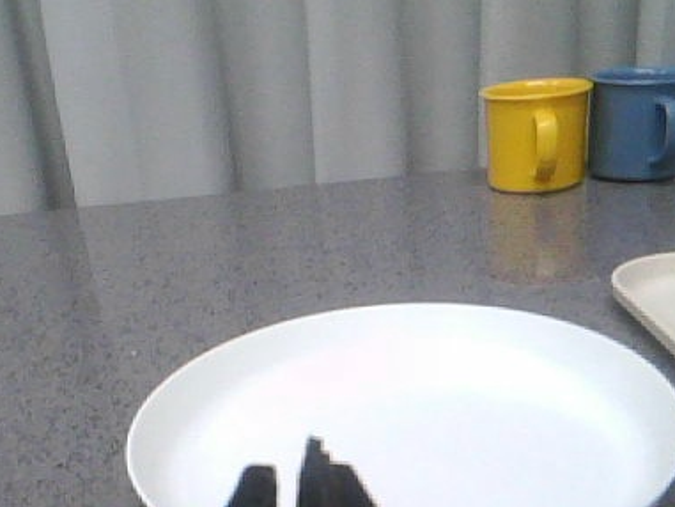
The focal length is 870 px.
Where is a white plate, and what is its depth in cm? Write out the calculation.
Pixel: (417, 422)
Edges: (152, 391), (665, 492)
Span in the image = √((665 − 152)² + (492 − 391)²) = 523 px
True span ≈ 17.9 cm
Distance = focal length × true span / span in the image = 870 × 17.9 / 523 = 29.8 cm
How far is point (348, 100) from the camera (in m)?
0.687
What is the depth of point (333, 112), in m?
0.690
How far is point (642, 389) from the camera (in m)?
0.304
